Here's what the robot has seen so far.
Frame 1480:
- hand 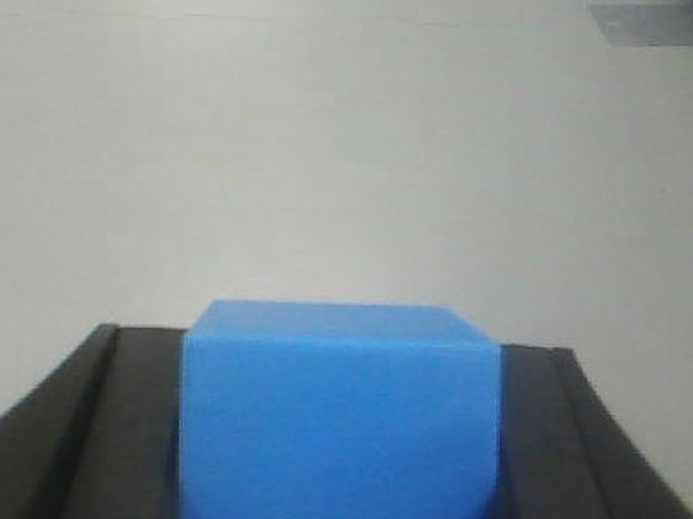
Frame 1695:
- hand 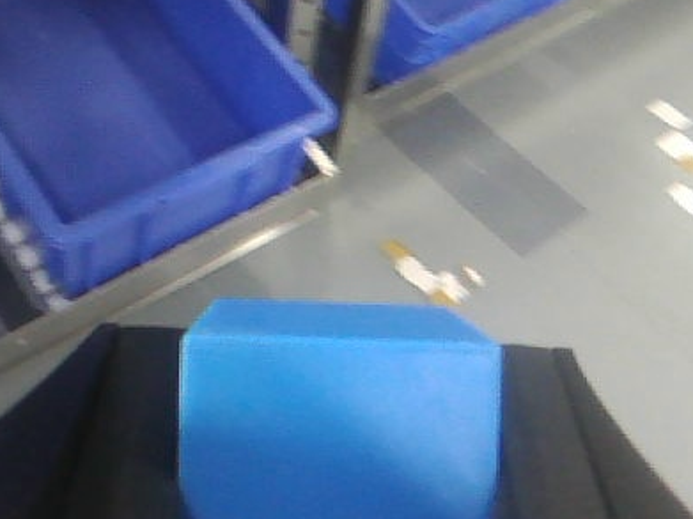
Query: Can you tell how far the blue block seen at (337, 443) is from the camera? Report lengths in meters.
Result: 0.10 m.
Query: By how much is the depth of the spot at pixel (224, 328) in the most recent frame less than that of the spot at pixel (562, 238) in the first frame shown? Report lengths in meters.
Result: 1.32 m.
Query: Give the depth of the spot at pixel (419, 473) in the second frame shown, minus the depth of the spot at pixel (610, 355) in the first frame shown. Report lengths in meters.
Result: -1.23 m.
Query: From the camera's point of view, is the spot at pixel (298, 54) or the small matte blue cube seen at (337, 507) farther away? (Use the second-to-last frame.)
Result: The spot at pixel (298, 54).
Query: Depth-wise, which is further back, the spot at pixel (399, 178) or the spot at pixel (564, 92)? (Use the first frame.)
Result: The spot at pixel (564, 92).
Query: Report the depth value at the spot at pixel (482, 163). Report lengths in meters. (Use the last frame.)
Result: 1.49 m.
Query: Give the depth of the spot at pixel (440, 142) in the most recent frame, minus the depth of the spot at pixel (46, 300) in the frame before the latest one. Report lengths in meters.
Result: 0.23 m.
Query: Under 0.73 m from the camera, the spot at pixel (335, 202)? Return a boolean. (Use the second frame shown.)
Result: False
